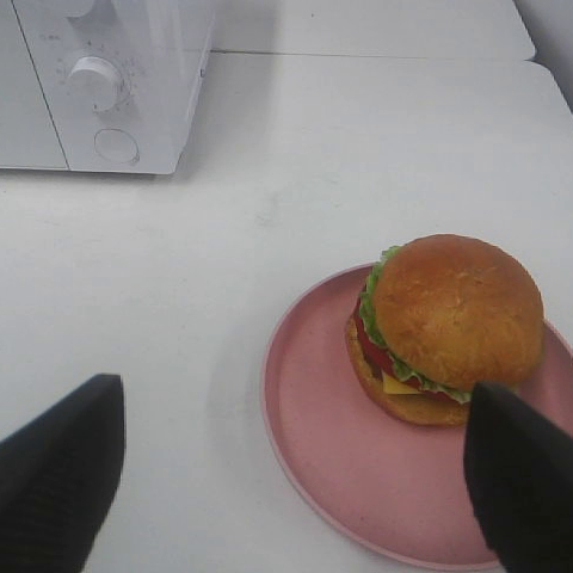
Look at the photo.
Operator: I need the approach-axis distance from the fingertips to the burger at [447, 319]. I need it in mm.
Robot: approx. 180 millimeters
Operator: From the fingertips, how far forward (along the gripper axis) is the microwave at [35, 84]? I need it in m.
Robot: approx. 0.378 meters
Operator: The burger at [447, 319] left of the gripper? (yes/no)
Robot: no
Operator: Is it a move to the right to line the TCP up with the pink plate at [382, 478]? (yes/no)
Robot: yes
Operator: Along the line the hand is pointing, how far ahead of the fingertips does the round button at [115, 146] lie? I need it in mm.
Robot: approx. 401 millimeters
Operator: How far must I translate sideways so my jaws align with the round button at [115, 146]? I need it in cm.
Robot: 14.7 centimeters left
